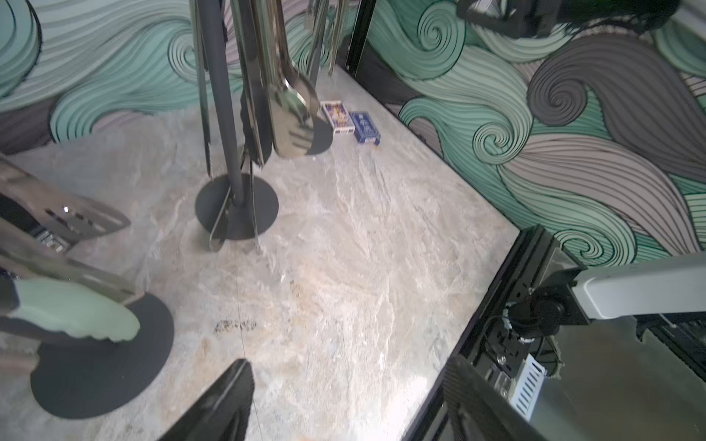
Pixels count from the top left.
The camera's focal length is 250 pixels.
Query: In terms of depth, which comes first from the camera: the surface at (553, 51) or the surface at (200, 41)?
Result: the surface at (200, 41)
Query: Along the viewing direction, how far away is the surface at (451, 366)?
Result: about 0.088 m
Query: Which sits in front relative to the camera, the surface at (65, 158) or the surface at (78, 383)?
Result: the surface at (78, 383)
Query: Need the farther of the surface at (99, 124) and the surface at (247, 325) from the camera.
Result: the surface at (99, 124)
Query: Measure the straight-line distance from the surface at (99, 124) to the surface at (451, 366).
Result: about 0.672 m
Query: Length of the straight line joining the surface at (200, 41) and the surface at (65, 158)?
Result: about 0.384 m
